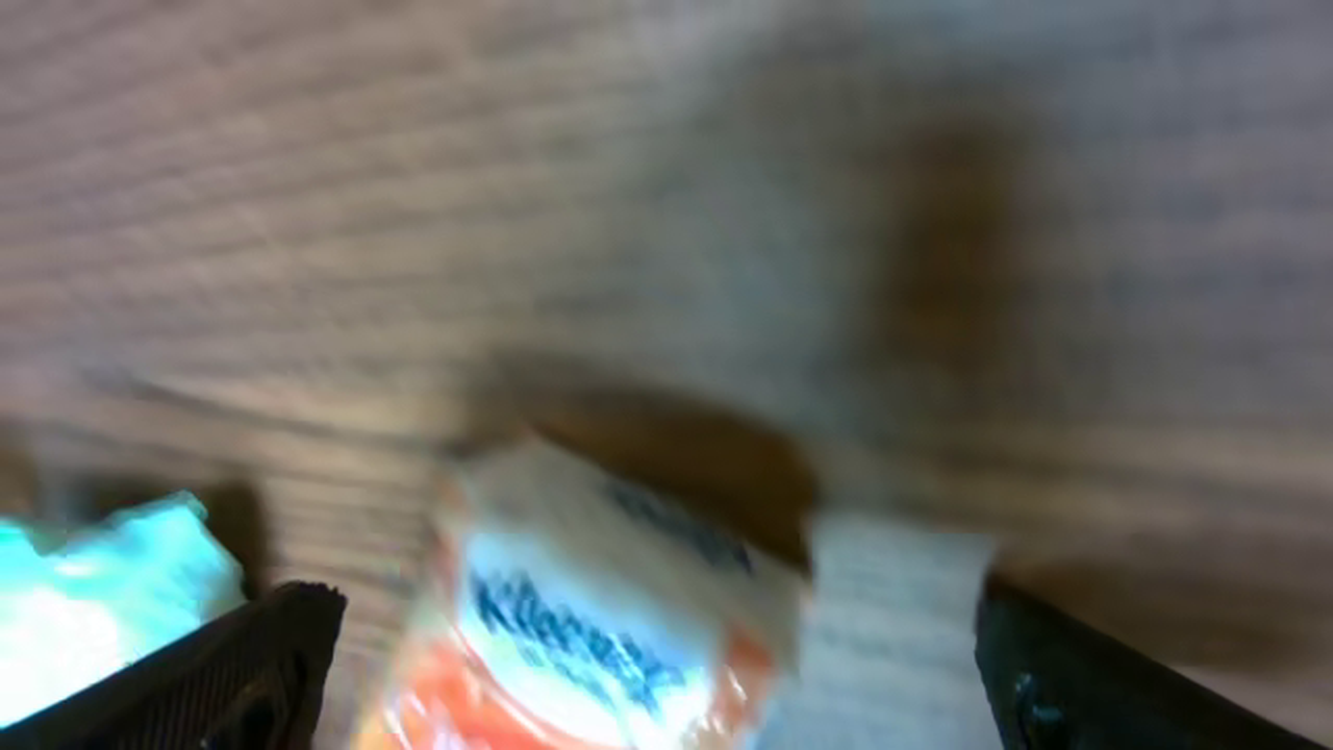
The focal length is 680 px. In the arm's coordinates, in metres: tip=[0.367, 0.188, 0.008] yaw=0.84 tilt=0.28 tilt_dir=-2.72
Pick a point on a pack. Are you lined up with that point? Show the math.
Pack: at (607, 628)
Going straight down, the gripper lands at: (659, 620)
Offset right in the picture ≈ -0.004 m
Offset up in the picture ≈ 0.006 m
Picture right, in the arm's axes = (cos(yaw), sin(yaw)) = (cos(0.84), sin(0.84)) = (0.667, 0.745)
Picture up, in the arm's axes = (-sin(yaw), cos(yaw)) = (-0.745, 0.667)
Move = offset right × picture right + offset up × picture up = -0.004 × (0.667, 0.745) + 0.006 × (-0.745, 0.667) = (-0.007, 0.001) m
Target = tip + move = (0.367, 0.188) + (-0.007, 0.001) = (0.360, 0.189) m
Length of the move = √((-0.007)² + 0.001²) = 0.007 m
Lined up (within 0.02 m)? 0.007 < 0.02, so yes
